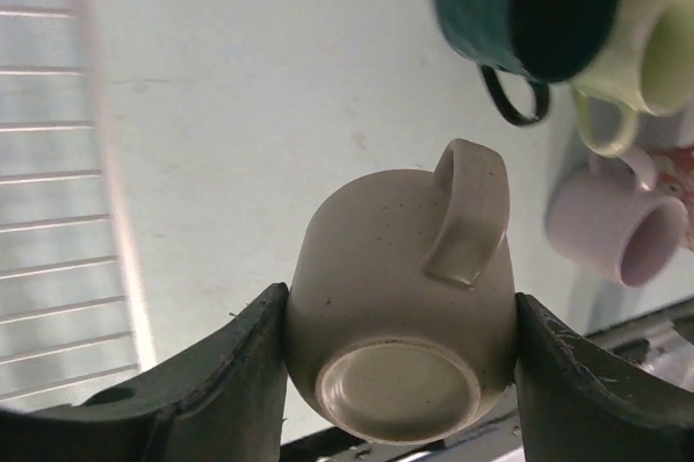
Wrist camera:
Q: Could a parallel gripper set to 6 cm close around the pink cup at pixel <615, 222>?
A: no
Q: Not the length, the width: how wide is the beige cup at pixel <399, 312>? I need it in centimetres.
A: 5.5
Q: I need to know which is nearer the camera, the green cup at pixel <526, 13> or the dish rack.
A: dish rack
